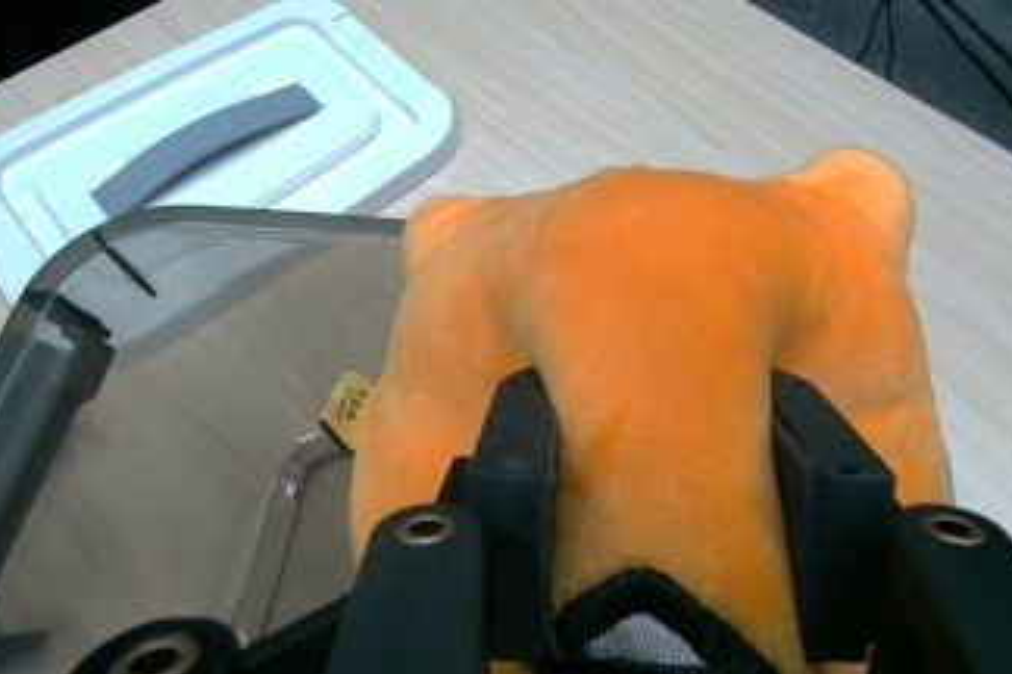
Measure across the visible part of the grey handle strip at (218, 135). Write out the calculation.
True size ≈ 12.1 cm
Endpoints: (99, 199), (303, 91)
Size in pixels = sqrt((303 - 99)^2 + (199 - 91)^2) = 231 px
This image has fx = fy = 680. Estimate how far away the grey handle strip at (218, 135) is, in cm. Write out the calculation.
Distance from the camera = focal length * true size / size in pixels = 680 * 12.1 / 231 = 35.6 cm
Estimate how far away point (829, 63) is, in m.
0.423
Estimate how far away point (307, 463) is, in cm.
30.0
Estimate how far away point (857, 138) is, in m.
0.394
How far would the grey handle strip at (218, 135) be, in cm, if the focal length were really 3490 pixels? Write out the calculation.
Distance from the camera = focal length * true size / size in pixels = 3490 * 12.1 / 231 = 182.8 cm
